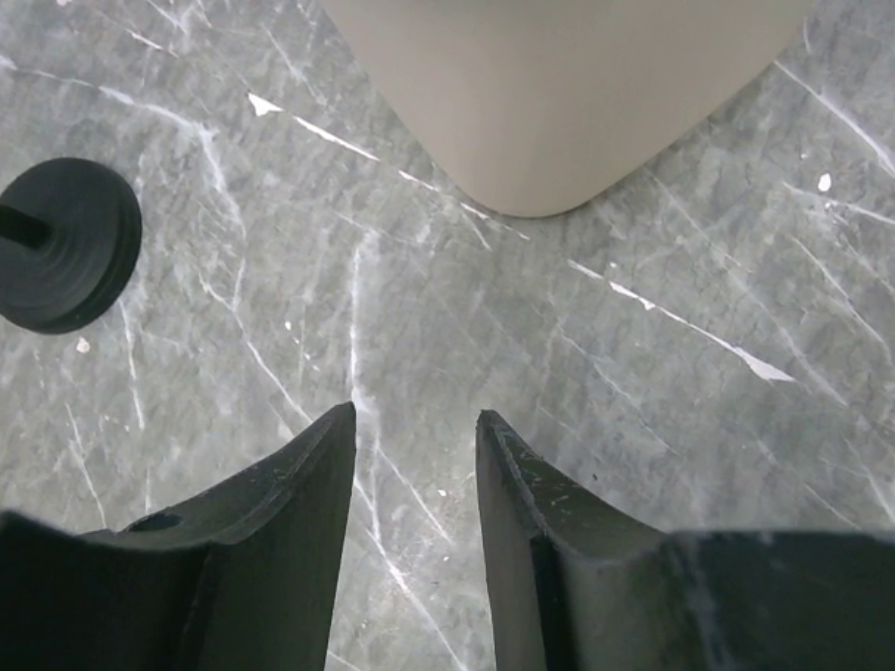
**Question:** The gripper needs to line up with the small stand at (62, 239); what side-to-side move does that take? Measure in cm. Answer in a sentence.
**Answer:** Seen from the wrist camera, the small stand at (62, 239) is offset from the fingertips by 21.7 cm left.

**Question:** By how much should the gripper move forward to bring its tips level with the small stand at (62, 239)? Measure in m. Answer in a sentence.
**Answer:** The approach depth from the fingertips to the small stand at (62, 239) is about 0.180 m.

